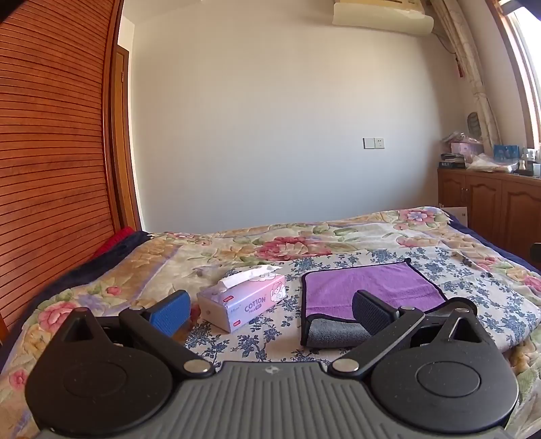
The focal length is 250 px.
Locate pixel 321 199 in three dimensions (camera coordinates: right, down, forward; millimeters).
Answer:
(368, -262, 1880)

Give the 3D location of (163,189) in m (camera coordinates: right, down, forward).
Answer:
(-0.899, -0.363, 1.907)

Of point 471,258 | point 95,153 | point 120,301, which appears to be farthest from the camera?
point 95,153

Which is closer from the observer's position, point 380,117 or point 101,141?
point 101,141

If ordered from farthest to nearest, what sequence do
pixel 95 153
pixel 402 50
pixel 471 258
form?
pixel 402 50 > pixel 95 153 > pixel 471 258

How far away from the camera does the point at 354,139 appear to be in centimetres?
175.1

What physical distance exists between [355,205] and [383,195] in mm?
256

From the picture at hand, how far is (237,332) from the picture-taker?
16.29 inches

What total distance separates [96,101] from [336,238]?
3.811 feet

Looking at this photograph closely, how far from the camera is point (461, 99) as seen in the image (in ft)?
5.089

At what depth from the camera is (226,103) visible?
171.5cm

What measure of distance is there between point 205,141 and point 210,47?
833 mm

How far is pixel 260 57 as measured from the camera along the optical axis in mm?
1608

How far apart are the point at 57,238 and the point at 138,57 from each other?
6.434ft

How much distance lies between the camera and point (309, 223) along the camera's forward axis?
1163 millimetres

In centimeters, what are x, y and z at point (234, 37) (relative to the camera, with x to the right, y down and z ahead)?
(-31.2, -158.7, 155.9)

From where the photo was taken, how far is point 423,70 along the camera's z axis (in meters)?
1.532

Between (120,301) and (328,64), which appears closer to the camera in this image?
(120,301)

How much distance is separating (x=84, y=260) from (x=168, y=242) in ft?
1.209

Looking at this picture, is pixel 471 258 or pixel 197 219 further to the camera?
pixel 197 219

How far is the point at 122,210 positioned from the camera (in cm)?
95.5

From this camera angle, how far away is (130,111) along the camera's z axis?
5.682 feet

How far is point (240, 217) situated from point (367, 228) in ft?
3.728
